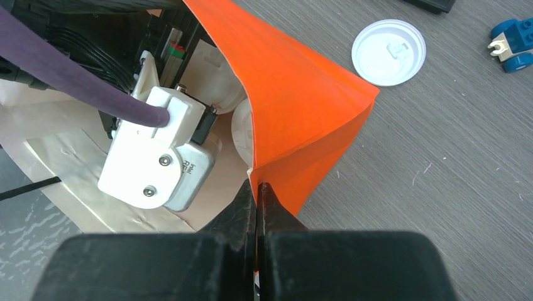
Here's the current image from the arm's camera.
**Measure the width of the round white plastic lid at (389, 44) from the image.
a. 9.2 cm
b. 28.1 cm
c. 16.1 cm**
a. 9.2 cm

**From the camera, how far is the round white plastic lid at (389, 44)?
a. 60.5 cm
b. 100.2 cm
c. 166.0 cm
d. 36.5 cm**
d. 36.5 cm

